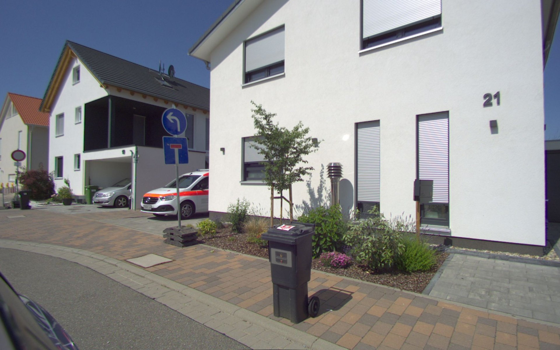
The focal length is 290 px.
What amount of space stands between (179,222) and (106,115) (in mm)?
12790

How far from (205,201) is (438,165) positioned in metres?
7.86

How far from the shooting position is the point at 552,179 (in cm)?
469

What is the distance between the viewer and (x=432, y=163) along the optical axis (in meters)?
5.83

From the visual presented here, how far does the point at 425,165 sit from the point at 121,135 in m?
19.0

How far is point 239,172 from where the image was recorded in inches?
360

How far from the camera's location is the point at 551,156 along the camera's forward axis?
4680mm

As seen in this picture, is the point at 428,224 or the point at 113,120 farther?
the point at 113,120

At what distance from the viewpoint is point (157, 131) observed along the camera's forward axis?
67.0 feet

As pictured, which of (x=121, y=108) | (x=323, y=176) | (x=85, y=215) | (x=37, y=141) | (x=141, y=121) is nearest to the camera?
(x=323, y=176)

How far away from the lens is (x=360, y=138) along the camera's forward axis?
6.81 metres

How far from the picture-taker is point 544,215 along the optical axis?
15.4ft

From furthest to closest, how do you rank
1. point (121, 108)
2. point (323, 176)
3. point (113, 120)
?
1. point (121, 108)
2. point (113, 120)
3. point (323, 176)

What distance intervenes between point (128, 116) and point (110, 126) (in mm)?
4193

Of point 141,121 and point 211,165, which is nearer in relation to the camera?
point 211,165

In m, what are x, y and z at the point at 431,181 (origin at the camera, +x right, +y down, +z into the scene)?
(3.13, 0.14, 5.84)

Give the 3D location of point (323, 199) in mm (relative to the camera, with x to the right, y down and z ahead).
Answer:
(1204, 628, 7278)

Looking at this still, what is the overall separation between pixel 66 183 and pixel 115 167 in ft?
10.1

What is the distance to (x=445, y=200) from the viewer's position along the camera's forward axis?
5.61 metres

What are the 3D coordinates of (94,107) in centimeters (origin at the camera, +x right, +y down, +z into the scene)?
(-1119, -397, 1796)

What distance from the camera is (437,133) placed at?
19.2 ft

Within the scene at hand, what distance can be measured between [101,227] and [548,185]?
1041 centimetres

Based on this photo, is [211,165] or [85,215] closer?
[211,165]
